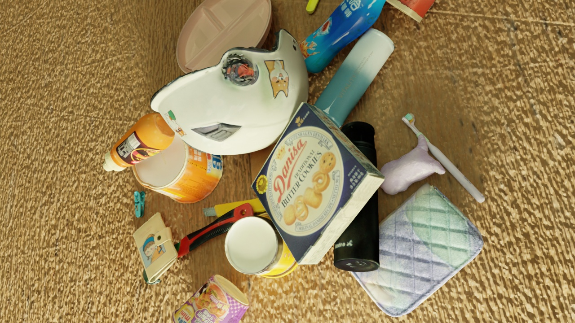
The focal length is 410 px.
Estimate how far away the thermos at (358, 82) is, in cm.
72.6
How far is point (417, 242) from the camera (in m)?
0.616
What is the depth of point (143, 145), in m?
0.694
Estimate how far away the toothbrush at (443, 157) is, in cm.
69.0
